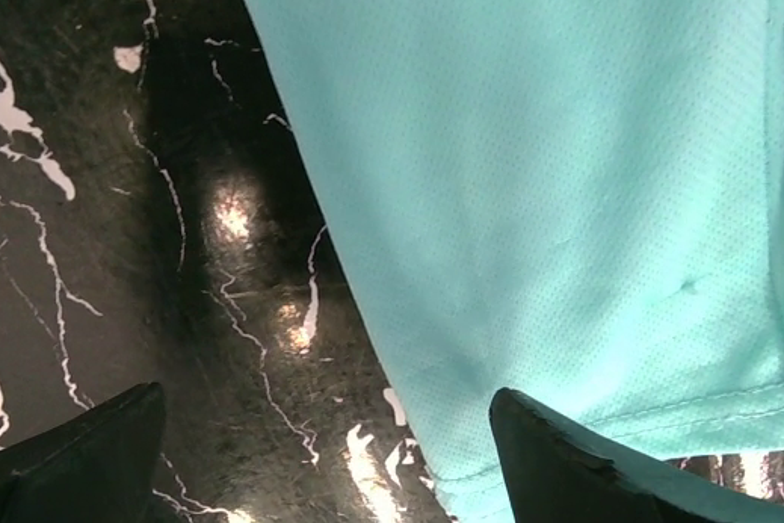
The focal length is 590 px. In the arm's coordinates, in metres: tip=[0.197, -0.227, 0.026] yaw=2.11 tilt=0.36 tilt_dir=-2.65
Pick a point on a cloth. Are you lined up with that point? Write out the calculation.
Cloth: at (553, 150)
Where the gripper would land: (328, 367)
Offset right in the picture ≈ 0.048 m
Offset up in the picture ≈ 0.062 m
Picture right, in the arm's axes = (cos(yaw), sin(yaw)) = (cos(2.11), sin(2.11)) = (-0.513, 0.858)
Picture up, in the arm's axes = (-sin(yaw), cos(yaw)) = (-0.858, -0.513)
Move = offset right × picture right + offset up × picture up = 0.048 × (-0.513, 0.858) + 0.062 × (-0.858, -0.513) = (-0.078, 0.009) m
Target = tip + move = (0.197, -0.227) + (-0.078, 0.009) = (0.119, -0.218) m
Distance to move = √((-0.078)² + 0.009²) = 0.079 m
Lined up (within 0.02 m)? 0.079 ≥ 0.02, so no
